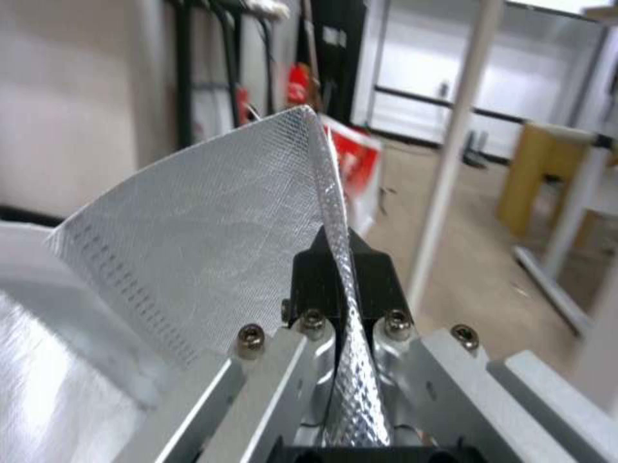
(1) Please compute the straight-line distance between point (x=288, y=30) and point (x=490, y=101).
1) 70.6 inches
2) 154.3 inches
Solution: 1) 70.6 inches
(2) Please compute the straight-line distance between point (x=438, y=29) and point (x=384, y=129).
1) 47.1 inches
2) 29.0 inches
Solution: 2) 29.0 inches
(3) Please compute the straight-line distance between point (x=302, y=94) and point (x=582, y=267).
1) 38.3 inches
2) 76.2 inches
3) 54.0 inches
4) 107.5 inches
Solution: 2) 76.2 inches
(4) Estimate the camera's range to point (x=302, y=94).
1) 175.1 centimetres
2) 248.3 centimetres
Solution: 2) 248.3 centimetres
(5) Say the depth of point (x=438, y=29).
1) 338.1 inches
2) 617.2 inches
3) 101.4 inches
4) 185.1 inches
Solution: 3) 101.4 inches
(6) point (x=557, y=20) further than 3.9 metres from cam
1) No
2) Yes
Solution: 1) No
